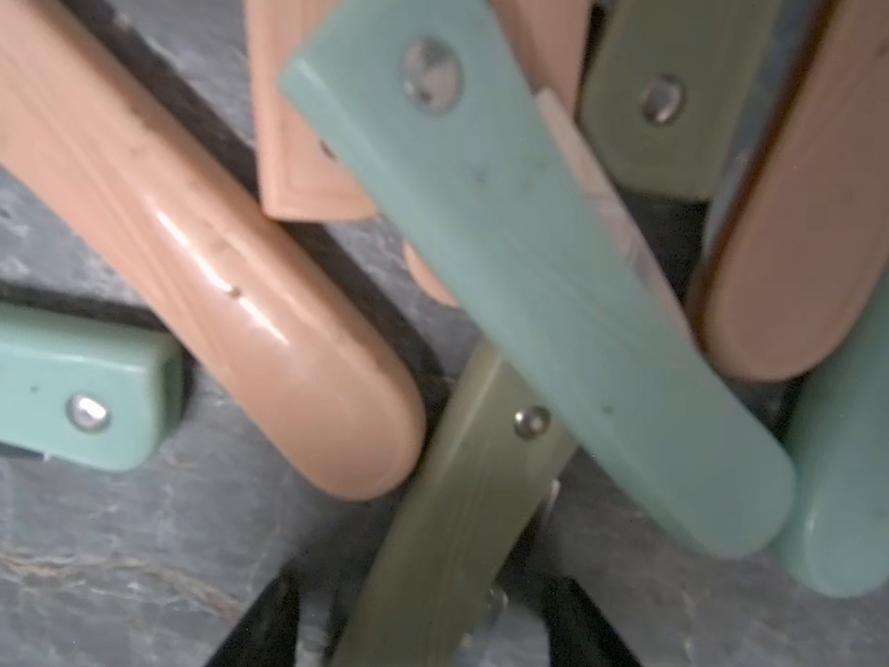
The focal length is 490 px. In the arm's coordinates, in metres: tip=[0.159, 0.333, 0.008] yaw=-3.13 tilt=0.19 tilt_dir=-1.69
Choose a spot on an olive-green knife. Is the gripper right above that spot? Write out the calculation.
Olive-green knife: at (439, 563)
Where the gripper would land: (433, 599)
Offset right in the picture ≈ 0.001 m
Offset up in the picture ≈ 0.017 m
Picture right, in the arm's axes = (cos(yaw), sin(yaw)) = (cos(-3.13), sin(-3.13)) = (-1.000, -0.012)
Picture up, in the arm's axes = (-sin(yaw), cos(yaw)) = (0.012, -1.000)
Move = offset right × picture right + offset up × picture up = 0.001 × (-1.000, -0.012) + 0.017 × (0.012, -1.000) = (-0.001, -0.017) m
Target = tip + move = (0.159, 0.333) + (-0.001, -0.017) = (0.158, 0.316) m
Distance to move = √((-0.001)² + (-0.017)²) = 0.017 m
Lined up (within 0.02 m)? 0.017 < 0.02, so yes
